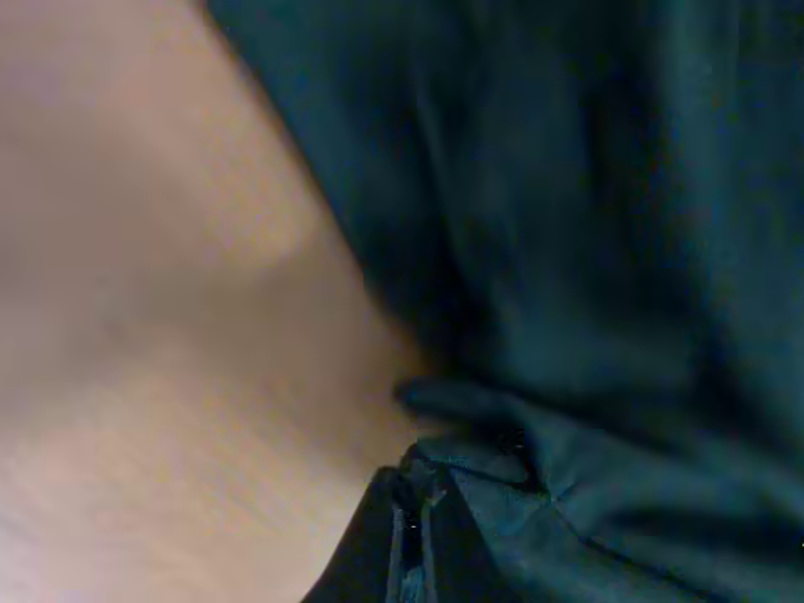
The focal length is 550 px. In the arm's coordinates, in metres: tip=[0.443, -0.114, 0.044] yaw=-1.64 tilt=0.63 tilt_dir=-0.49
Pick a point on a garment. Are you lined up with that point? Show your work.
Garment: pixel (635, 178)
Going straight down, the gripper lands at: (359, 449)
Offset right in the picture ≈ 0.070 m
Offset up in the picture ≈ 0.073 m
Picture right, in the arm's axes = (cos(yaw), sin(yaw)) = (cos(-1.64), sin(-1.64)) = (-0.069, -0.998)
Picture up, in the arm's axes = (-sin(yaw), cos(yaw)) = (0.998, -0.069)
Move = offset right · picture right + offset up · picture up = 0.070 · (-0.069, -0.998) + 0.073 · (0.998, -0.069) = (0.068, -0.075) m
New position = tip + move = (0.443, -0.114) + (0.068, -0.075) = (0.511, -0.189) m
Length of the move = √(0.068² + (-0.075)²) = 0.101 m
Lined up (within 0.02 m)? 0.101 ≥ 0.02, so no
